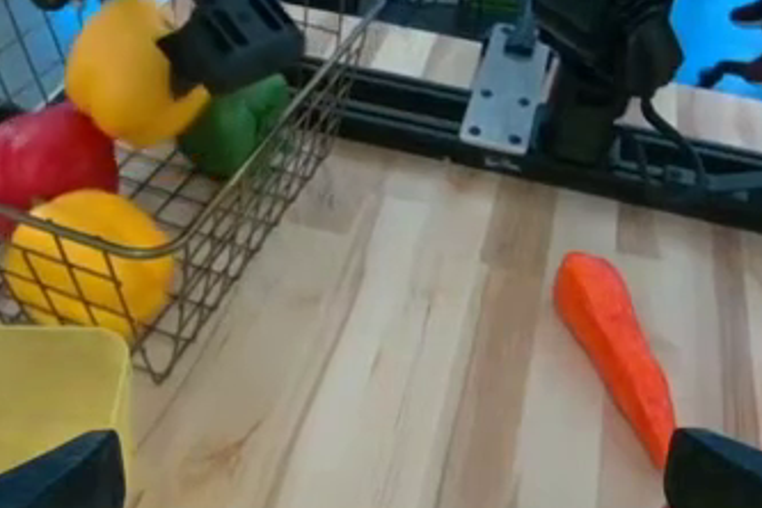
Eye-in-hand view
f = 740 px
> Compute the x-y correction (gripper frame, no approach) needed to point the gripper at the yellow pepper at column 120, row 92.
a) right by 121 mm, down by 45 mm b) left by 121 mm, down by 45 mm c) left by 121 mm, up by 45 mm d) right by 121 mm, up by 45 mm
c) left by 121 mm, up by 45 mm
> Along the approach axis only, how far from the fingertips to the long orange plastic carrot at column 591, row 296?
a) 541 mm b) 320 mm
b) 320 mm
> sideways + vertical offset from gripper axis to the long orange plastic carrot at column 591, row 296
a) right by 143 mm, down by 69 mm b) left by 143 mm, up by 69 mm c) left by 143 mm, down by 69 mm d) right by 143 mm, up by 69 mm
a) right by 143 mm, down by 69 mm
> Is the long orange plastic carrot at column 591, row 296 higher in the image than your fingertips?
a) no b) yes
b) yes
